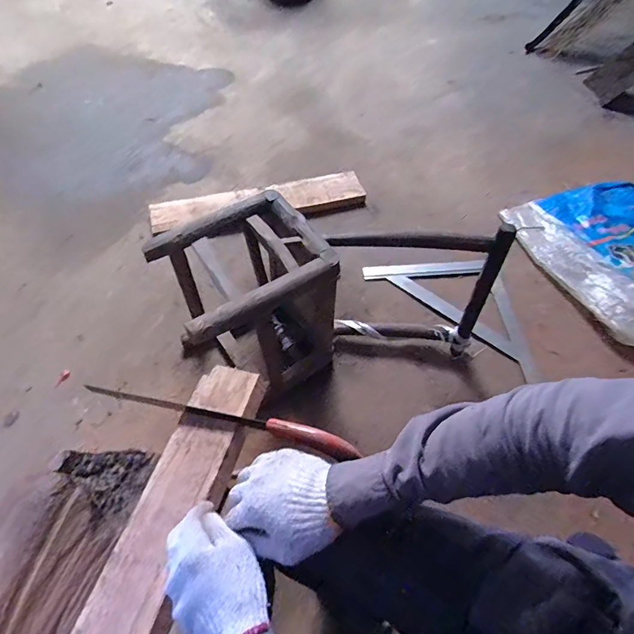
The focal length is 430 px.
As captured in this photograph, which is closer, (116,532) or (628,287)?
(116,532)

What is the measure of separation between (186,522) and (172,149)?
1391mm

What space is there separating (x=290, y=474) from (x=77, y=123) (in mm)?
1612

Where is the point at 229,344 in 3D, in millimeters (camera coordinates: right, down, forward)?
(-219, 70, 1080)

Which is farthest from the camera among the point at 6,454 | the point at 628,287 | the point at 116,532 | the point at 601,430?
the point at 628,287

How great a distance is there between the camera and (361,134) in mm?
1531

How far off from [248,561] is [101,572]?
25.9 cm

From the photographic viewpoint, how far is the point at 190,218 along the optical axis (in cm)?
127.4

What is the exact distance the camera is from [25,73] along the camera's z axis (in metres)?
1.551

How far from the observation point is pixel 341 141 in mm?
1600

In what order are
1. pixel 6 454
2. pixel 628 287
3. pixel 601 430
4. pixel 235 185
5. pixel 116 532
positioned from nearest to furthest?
pixel 601 430
pixel 116 532
pixel 6 454
pixel 628 287
pixel 235 185

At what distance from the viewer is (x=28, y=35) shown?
5.726 feet

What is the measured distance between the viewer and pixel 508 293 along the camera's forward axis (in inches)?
48.11

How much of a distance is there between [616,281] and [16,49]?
2.302 m

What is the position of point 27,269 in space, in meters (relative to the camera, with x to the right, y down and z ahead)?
(-0.786, -0.128, 1.170)

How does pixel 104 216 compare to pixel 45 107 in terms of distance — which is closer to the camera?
pixel 104 216

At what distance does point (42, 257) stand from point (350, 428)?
95.4cm

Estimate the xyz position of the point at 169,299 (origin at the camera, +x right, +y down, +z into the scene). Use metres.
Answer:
(-0.401, -0.048, 1.168)

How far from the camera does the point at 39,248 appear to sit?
3.913 ft

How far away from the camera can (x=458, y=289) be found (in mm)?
1222

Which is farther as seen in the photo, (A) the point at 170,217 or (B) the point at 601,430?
(A) the point at 170,217

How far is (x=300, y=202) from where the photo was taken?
4.505 ft

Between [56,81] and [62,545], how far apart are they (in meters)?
1.659
